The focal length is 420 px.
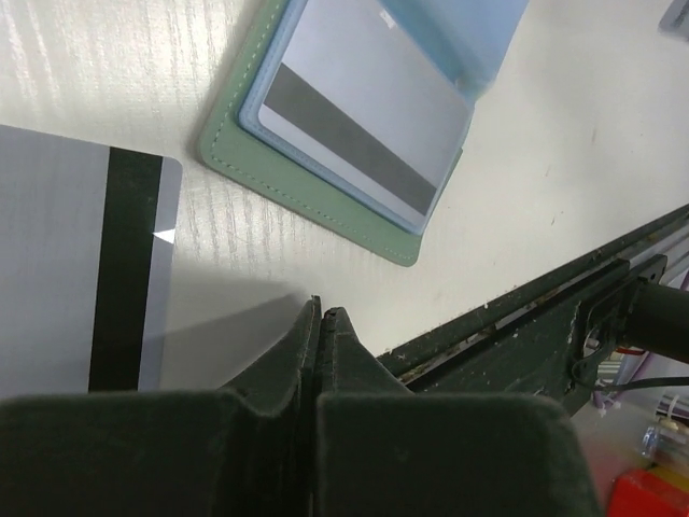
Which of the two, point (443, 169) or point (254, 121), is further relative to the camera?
point (443, 169)

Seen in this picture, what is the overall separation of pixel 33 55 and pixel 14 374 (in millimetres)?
74

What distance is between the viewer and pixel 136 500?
0.029 meters

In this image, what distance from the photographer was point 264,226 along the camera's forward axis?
5.34 inches

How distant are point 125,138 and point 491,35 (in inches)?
5.83

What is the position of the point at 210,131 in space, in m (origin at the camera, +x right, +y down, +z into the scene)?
(-0.037, -0.036, 0.113)

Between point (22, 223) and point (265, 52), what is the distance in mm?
74

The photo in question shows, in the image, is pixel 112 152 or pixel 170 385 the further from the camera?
pixel 170 385

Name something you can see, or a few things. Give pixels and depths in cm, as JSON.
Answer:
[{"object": "black base rail", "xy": [538, 323], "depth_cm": 29.3}]

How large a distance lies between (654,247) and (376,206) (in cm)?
41.8

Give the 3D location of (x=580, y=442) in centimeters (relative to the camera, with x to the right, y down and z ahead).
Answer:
(23.1, 17.6, 41.2)

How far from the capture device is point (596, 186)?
30.3 cm

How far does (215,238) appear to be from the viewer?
126 millimetres

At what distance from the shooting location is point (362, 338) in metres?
0.178

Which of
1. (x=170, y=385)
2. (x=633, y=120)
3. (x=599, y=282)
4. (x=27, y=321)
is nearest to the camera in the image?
(x=27, y=321)

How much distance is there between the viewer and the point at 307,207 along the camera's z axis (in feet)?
0.459

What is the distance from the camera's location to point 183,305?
4.89 inches

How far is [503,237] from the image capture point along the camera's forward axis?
0.233 meters
